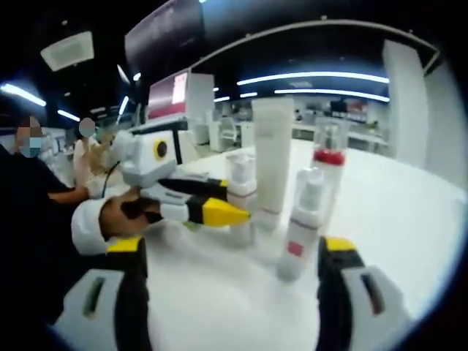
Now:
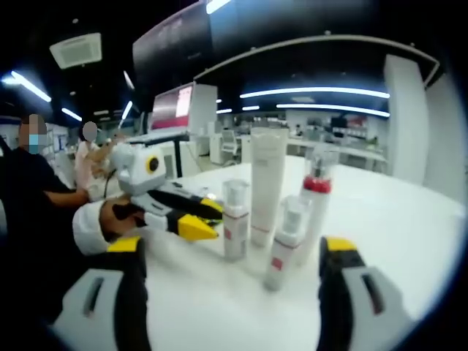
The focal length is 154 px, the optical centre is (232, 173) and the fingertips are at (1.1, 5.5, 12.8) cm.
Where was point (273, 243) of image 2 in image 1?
[289, 224]
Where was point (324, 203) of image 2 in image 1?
[338, 178]
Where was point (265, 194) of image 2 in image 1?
[273, 169]
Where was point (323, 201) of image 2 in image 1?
[337, 175]
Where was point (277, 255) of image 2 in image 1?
[294, 238]
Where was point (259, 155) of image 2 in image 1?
[263, 127]
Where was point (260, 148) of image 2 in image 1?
[264, 119]
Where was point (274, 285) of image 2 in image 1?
[291, 273]
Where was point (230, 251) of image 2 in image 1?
[238, 236]
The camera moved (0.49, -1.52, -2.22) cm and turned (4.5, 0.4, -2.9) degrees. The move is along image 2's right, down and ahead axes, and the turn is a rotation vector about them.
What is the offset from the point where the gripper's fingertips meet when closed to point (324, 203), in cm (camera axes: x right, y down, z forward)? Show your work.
Same point in image 1: (338, 178)
Lens distortion: too large to triangulate
Estimated depth ~ 15.6 cm
Right of the camera ~ 10.8 cm
Down from the camera ~ 3.5 cm
Offset = (right, down, depth) - fingertips = (10.8, 3.5, 15.6) - (1.1, 5.5, 12.8) = (9.7, -2.0, 2.8) cm
Is that point where the fingertips would close? no
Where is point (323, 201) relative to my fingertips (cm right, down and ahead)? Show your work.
Same point in image 1: (337, 175)
Lens distortion: too large to triangulate
Estimated depth ~ 15.5 cm
Right of the camera ~ 10.6 cm
Down from the camera ~ 3.2 cm
Offset = (right, down, depth) - fingertips = (10.6, 3.2, 15.5) - (1.1, 5.5, 12.8) = (9.5, -2.3, 2.7) cm
Is that point where the fingertips would close? no
